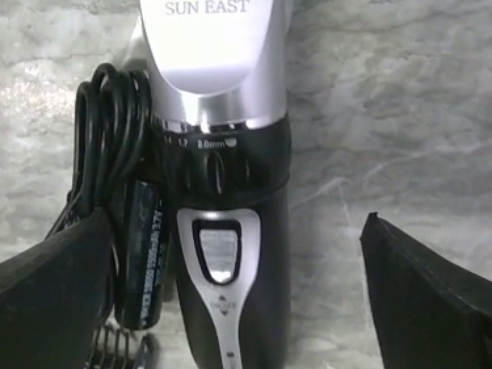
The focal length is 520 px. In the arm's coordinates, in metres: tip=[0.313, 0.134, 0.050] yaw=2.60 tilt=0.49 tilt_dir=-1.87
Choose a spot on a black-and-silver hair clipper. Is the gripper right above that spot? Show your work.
Black-and-silver hair clipper: pixel (217, 168)
Where the gripper would land: (234, 229)
Error right in the image ≈ -0.005 m
Error up in the image ≈ 0.019 m
Image right, in the arm's axes = (cos(yaw), sin(yaw)) = (cos(2.60), sin(2.60)) = (-0.857, 0.516)
Image up, in the arm's axes = (-sin(yaw), cos(yaw)) = (-0.516, -0.857)
Move = error right × image right + error up × image up = -0.005 × (-0.857, 0.516) + 0.019 × (-0.516, -0.857) = (-0.006, -0.019) m
Target = tip + move = (0.313, 0.134) + (-0.006, -0.019) = (0.307, 0.115) m
Distance to move = √((-0.006)² + (-0.019)²) = 0.01992 m
Lined up (within 0.02 m)? 0.01992 < 0.02, so yes
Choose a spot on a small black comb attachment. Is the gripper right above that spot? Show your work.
Small black comb attachment: pixel (114, 368)
Where the gripper would land: (234, 229)
Error right in the image ≈ -0.060 m
Error up in the image ≈ -0.091 m
Image right, in the arm's axes = (cos(yaw), sin(yaw)) = (cos(2.60), sin(2.60)) = (-0.857, 0.516)
Image up, in the arm's axes = (-sin(yaw), cos(yaw)) = (-0.516, -0.857)
Move = error right × image right + error up × image up = -0.060 × (-0.857, 0.516) + (-0.091) × (-0.516, -0.857) = (0.098, 0.047) m
Target = tip + move = (0.313, 0.134) + (0.098, 0.047) = (0.411, 0.181) m
Distance to move = √(0.098² + 0.047²) = 0.109 m
Lined up (within 0.02 m)? 0.109 ≥ 0.02, so no
